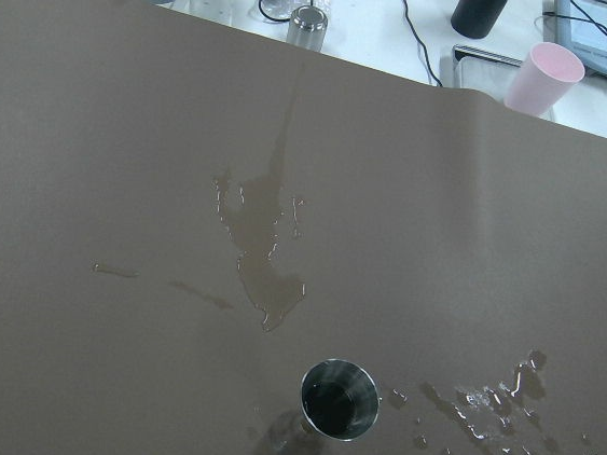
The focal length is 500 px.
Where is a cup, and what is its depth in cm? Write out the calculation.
Position in the image: (550, 69)
Opposite edges: (519, 68), (565, 93)
Apparent span = √((565 − 519)² + (93 − 68)²) = 52 px
Actual span ≈ 6.6 cm
Depth = focal length × actual span / apparent span = 500 × 6.6 / 52 = 63.5 cm
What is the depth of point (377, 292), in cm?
46.0
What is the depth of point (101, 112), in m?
0.52
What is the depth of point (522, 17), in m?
0.92
